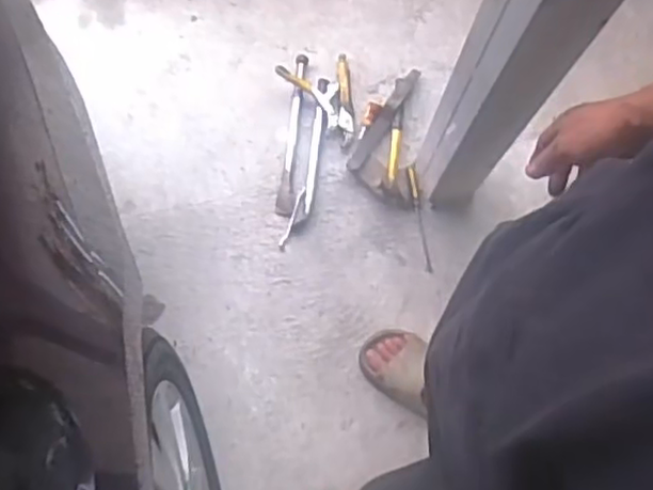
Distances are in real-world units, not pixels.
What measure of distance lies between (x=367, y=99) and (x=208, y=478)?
0.837 meters

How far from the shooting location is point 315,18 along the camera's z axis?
5.473 ft

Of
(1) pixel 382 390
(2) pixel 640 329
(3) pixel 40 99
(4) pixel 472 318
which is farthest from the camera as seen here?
(1) pixel 382 390

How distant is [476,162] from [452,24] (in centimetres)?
55.9

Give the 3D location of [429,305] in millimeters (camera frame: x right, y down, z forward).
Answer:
(204, 115, 1470)

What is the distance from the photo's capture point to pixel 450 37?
1646 mm

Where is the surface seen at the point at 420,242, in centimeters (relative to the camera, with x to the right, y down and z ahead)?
(19.4, -1.1, 150.6)

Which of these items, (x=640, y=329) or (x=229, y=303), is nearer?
(x=640, y=329)

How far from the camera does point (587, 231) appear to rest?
0.422 m

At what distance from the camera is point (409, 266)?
1490mm

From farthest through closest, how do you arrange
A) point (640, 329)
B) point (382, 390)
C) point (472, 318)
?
1. point (382, 390)
2. point (472, 318)
3. point (640, 329)

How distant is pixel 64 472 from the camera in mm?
635

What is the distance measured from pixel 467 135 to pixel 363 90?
0.525 meters

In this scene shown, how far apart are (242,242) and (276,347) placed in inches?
8.89

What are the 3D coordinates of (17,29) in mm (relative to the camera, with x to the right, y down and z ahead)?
(-377, -262, 817)

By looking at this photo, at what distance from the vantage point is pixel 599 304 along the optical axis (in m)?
0.371

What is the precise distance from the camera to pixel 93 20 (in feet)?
5.378

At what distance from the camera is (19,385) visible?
619 millimetres

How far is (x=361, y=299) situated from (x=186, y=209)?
41.4 centimetres

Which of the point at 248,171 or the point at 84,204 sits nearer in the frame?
the point at 84,204

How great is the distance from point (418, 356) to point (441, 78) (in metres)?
0.638

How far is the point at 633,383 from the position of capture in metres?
0.307

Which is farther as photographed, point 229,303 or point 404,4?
point 404,4
